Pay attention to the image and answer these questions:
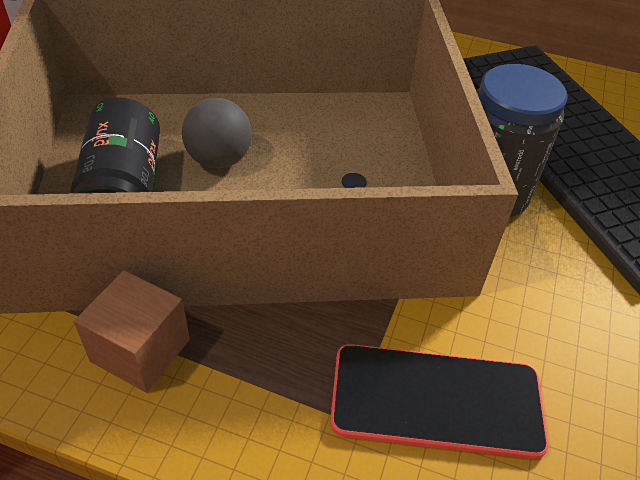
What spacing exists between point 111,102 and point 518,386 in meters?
0.43

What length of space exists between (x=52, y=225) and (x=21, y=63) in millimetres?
207

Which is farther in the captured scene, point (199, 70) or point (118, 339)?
point (199, 70)

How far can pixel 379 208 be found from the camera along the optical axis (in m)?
0.46

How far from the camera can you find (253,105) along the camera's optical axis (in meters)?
0.71

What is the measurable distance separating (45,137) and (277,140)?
22.7 centimetres

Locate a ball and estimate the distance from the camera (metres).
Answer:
[216, 133], 0.589 metres

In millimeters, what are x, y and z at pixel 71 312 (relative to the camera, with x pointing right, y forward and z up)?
(-199, 518, -58)

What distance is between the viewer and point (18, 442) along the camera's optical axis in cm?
45.4

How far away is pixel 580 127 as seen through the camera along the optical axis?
2.267 feet

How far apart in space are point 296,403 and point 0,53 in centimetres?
38.3

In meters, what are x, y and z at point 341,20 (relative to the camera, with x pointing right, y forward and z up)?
(0.022, 0.666, 0.226)

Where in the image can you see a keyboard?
[587, 164]

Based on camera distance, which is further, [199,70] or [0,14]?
[0,14]

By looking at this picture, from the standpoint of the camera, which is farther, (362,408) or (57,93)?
(57,93)

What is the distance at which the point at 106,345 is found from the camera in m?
0.45

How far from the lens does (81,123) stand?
0.67 metres

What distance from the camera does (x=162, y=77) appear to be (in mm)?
699

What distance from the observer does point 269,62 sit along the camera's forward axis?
0.70 metres
